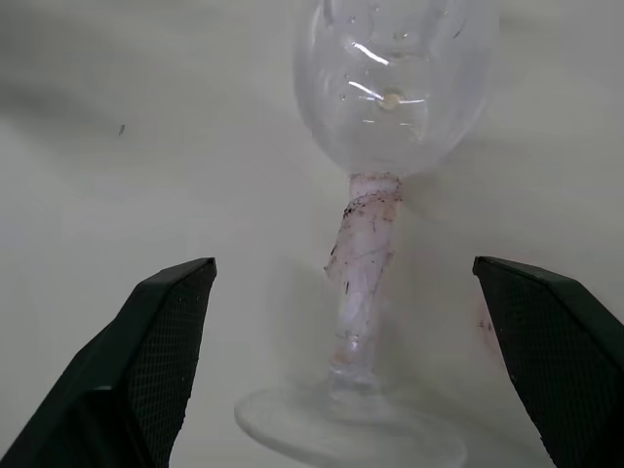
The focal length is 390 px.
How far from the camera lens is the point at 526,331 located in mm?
80

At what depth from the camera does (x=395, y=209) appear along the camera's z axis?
0.128m

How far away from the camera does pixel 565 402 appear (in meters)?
0.068

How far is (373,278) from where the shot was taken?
0.124m

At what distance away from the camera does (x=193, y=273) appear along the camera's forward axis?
0.086 meters

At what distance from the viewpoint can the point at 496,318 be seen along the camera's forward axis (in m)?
0.092

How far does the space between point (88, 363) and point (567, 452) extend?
3.20 inches

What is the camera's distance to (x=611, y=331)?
64 millimetres

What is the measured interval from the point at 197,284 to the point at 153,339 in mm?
24

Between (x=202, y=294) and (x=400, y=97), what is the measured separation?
0.310 feet

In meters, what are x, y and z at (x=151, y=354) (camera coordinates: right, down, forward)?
(-0.026, 0.020, 0.064)

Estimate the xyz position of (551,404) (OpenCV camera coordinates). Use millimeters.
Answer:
(46, 31, 71)

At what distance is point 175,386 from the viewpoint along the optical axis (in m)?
0.073

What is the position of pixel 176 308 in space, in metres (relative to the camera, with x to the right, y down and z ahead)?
(-0.025, 0.014, 0.075)

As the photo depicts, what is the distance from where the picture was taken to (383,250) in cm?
12.6
